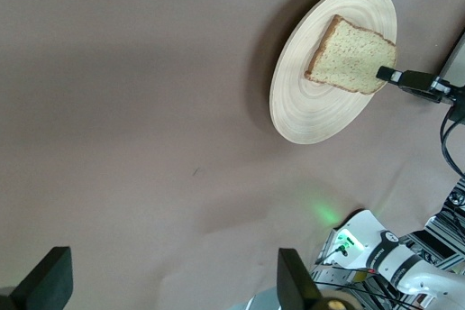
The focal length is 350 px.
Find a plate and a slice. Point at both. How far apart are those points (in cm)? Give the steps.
Plate: pixel (311, 112), depth: about 68.6 cm
Slice: pixel (349, 58), depth: about 63.0 cm
Difference in the image plane: about 10.7 cm
Depth difference = 68.6 - 63.0 = 5.6 cm
Total distance = sqrt(difference in the image plane^2 + depth difference^2) = sqrt(10.7^2 + 5.6^2) = 12.1 cm
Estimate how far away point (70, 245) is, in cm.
58.7
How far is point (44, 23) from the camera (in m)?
0.40
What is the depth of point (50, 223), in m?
0.54
